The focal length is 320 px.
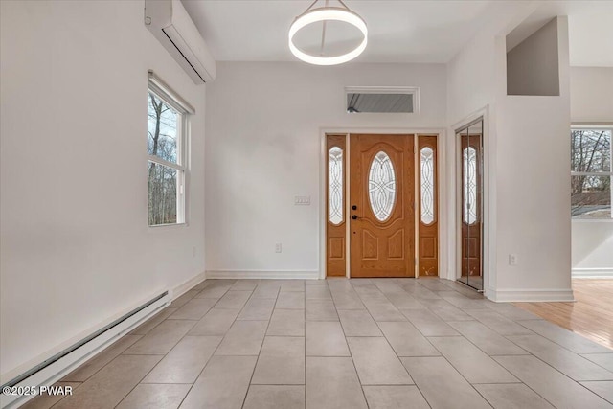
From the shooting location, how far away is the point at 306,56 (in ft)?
10.1

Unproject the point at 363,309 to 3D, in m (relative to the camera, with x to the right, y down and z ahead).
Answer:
(0.56, 1.04, 3.15)

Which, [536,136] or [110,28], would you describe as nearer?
[110,28]

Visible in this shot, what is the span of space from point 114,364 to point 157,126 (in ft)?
7.42

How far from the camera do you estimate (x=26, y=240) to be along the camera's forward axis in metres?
1.61

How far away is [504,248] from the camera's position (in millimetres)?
3465

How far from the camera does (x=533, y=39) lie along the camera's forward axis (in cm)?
389

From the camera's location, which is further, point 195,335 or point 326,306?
point 326,306

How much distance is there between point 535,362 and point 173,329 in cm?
264

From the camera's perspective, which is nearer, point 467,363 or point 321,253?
point 467,363

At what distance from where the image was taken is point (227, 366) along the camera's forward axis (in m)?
1.99

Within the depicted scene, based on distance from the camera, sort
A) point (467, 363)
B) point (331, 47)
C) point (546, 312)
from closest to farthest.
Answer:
1. point (467, 363)
2. point (546, 312)
3. point (331, 47)

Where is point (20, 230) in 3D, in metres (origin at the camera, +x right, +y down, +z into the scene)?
(-1.42, 0.13, 1.58)

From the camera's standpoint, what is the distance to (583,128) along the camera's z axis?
4848 millimetres

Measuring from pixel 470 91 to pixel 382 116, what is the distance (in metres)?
1.16

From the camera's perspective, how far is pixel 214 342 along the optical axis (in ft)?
7.73

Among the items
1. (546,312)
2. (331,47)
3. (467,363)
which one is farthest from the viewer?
(331,47)

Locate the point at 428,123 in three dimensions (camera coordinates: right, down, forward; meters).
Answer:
(1.79, -1.19, 4.66)

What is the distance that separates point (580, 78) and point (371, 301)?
15.6 feet

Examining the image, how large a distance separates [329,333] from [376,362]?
21.9 inches

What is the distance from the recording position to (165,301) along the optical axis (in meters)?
3.02

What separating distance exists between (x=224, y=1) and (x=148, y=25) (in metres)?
0.87

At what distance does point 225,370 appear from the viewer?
76.5 inches
